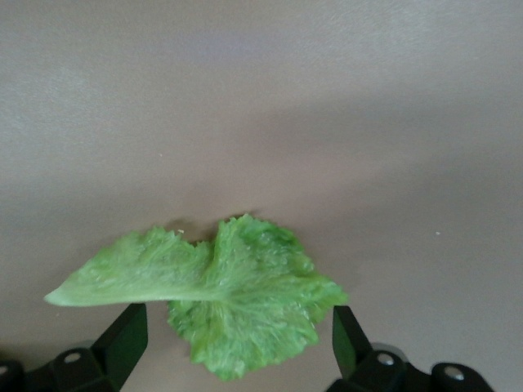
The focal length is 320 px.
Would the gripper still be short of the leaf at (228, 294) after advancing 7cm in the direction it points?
no
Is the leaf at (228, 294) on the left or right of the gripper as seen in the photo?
left
